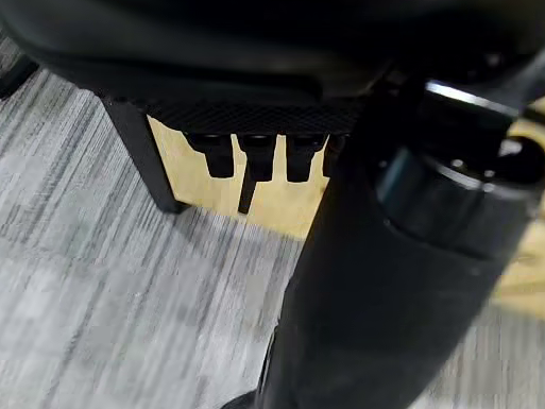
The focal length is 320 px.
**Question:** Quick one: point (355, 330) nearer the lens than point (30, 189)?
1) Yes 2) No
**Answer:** 1) Yes

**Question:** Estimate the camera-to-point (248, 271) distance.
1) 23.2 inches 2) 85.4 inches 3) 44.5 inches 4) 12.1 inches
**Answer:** 1) 23.2 inches

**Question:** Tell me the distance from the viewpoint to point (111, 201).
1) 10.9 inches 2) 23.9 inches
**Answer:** 2) 23.9 inches

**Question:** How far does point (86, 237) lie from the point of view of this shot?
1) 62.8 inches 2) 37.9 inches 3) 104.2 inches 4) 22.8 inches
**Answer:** 4) 22.8 inches

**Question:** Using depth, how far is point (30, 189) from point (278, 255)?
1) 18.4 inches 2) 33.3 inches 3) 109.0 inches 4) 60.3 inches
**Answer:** 1) 18.4 inches

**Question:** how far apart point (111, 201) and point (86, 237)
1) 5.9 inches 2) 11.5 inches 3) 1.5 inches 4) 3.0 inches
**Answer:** 4) 3.0 inches

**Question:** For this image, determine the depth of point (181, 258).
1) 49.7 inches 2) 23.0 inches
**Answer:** 2) 23.0 inches

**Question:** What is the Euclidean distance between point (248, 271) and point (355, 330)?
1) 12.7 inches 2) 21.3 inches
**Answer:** 2) 21.3 inches

